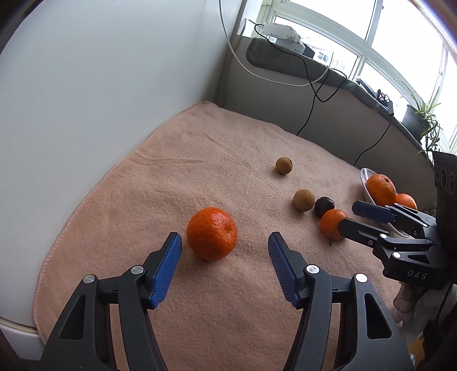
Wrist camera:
Is the tangerine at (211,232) narrow enough to go between the gripper's fingers at their full opening of 2.2 cm? nope
To get to the tangerine, what vertical direction in the photo does the pink cloth at (224,316) need to move in? up
